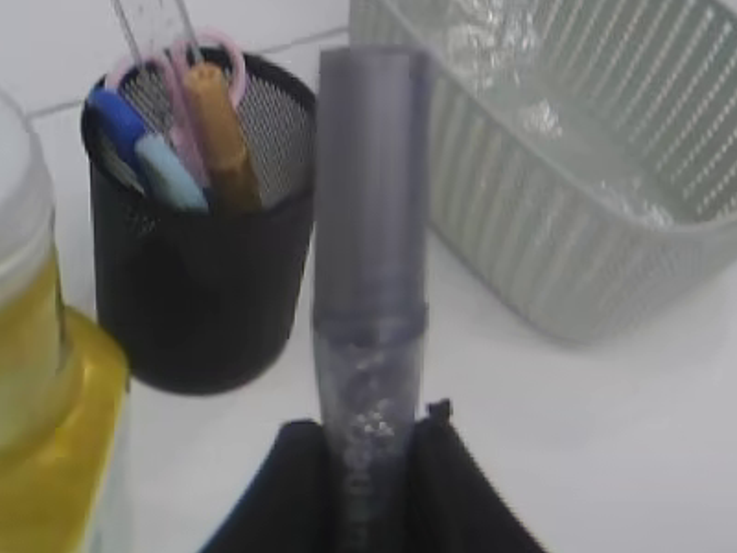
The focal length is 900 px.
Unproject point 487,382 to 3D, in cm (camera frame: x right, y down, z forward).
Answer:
(4.9, 4.4, 37.8)

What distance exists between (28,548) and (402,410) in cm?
11.8

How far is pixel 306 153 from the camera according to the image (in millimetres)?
316

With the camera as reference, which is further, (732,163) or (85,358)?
(732,163)

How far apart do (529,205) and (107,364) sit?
0.193m

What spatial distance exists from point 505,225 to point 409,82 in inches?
10.82

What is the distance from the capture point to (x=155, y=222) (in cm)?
27.5

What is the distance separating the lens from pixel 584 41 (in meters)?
0.482

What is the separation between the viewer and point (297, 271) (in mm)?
328

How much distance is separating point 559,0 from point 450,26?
0.074 meters

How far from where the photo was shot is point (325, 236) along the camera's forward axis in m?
0.100

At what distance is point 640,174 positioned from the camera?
472mm

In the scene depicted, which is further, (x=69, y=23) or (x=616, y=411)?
(x=69, y=23)

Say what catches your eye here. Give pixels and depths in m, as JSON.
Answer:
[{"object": "ruler", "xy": [157, 2], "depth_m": 0.276}, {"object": "silver glue pen", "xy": [369, 393], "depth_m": 0.102}]

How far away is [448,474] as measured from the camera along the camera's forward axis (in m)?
0.102

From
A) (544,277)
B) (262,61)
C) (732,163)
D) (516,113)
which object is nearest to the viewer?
(262,61)

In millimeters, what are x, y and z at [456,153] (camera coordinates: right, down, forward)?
(36, -50, 370)

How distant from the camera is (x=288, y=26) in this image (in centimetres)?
50.2
